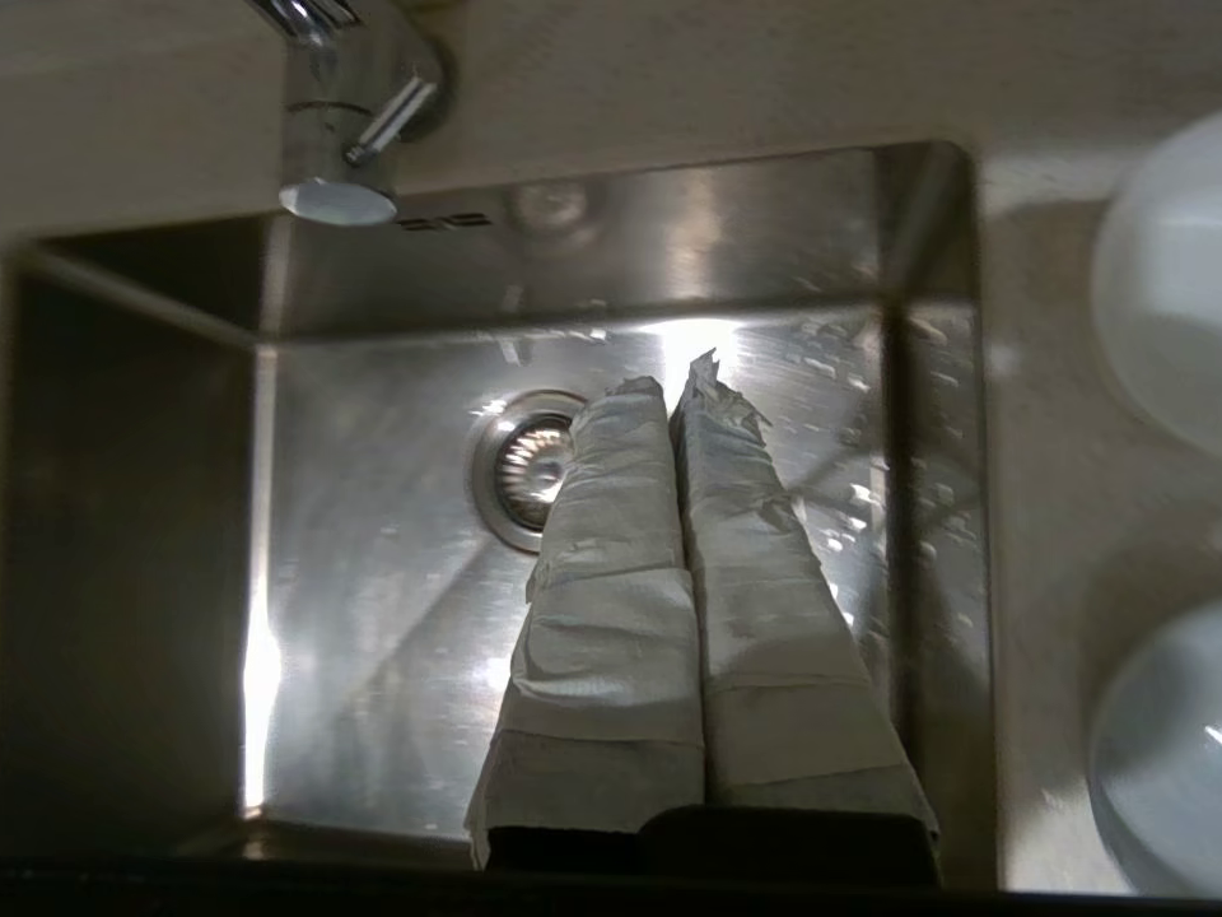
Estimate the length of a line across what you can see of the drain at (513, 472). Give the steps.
Actual size ~ 10.7 cm
Opposite edges: (492, 531), (544, 391)
Size in pixels = sqrt((544 - 492)**2 + (531 - 391)**2) = 149 px
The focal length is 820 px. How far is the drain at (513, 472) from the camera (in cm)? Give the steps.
Distance from the camera = focal length * actual size / size in pixels = 820 * 10.7 / 149 = 58.9 cm
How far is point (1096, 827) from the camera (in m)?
0.290
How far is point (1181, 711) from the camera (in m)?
0.284
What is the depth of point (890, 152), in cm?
33.8
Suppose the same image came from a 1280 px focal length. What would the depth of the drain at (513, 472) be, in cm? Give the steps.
Distance from the camera = focal length * actual size / size in pixels = 1280 * 10.7 / 149 = 91.9 cm
